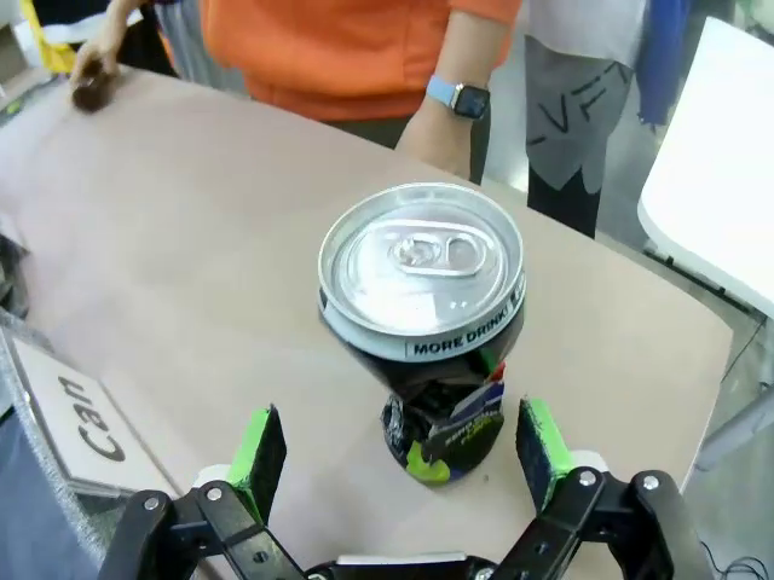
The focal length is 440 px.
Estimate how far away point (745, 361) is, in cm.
117.3
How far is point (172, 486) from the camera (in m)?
0.202
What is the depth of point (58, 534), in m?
0.175
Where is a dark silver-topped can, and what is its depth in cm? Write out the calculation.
Location: (423, 284)
Edge pixels: (351, 349), (522, 259)
Apparent size = √((522 − 351)² + (349 − 259)²) = 193 px
Physical size ≈ 4.9 cm
Depth = focal length × physical size ÷ apparent size = 440 × 4.9 ÷ 193 = 11.2 cm
